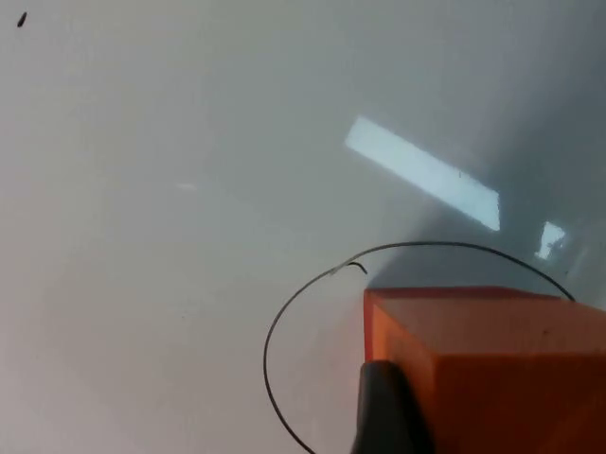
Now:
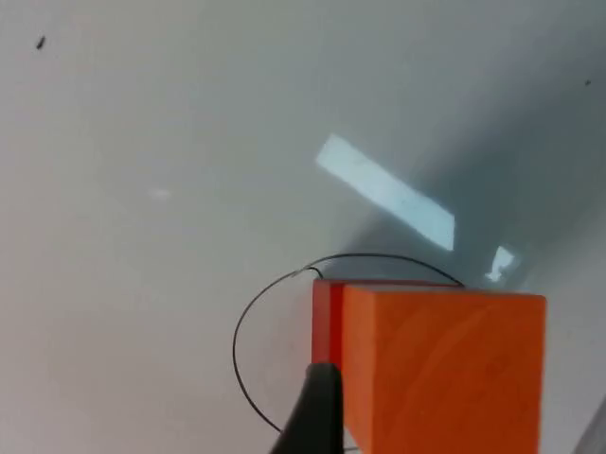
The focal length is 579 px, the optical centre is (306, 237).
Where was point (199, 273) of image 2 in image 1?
[220, 276]
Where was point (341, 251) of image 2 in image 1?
[386, 242]
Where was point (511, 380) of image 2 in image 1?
out of view
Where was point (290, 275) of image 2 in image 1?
[327, 273]
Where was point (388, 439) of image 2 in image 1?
out of view
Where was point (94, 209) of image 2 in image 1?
[95, 206]
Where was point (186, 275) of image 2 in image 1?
[205, 278]
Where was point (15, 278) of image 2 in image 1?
[10, 291]
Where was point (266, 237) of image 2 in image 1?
[297, 229]
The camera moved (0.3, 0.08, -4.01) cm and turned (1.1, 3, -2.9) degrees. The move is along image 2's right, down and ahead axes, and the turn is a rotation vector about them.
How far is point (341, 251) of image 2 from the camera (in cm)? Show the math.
Match in image 1: (386, 242)
Lens distortion: small
With the camera's turn undone = (386, 242) rotated by (-1.1, -3, 2.9) degrees = (355, 256)
Disparity in x = 355 − 341 = 14 px
Pixels from centre = 355 − 306 = 49 px
Depth = (focal length × move right − pixels from centre × move ahead) ÷ disparity = (579 × 0.3 − 49 × (-4.01)) ÷ 14 = (173.7 − (-196.49)) ÷ 14 = 370.19 ÷ 14 = 26.4 cm
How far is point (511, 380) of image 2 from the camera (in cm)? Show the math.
Match in image 1: out of view, so can't triangulate
Estimated depth ≈ 15.9 cm
